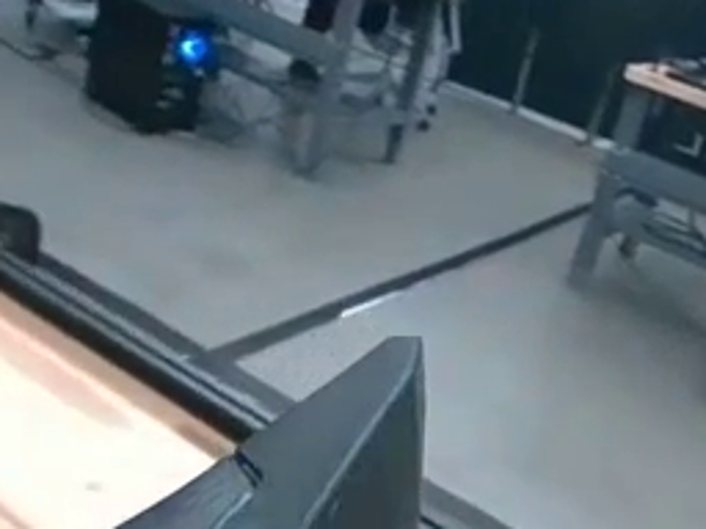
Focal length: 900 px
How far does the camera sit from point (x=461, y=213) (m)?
3.583 metres
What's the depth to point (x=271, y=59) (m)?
3.617 metres
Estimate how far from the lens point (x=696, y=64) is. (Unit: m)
3.061 metres
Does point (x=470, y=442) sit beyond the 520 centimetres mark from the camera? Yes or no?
No
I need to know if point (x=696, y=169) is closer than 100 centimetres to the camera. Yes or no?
No
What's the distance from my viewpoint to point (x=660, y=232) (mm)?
3163 millimetres
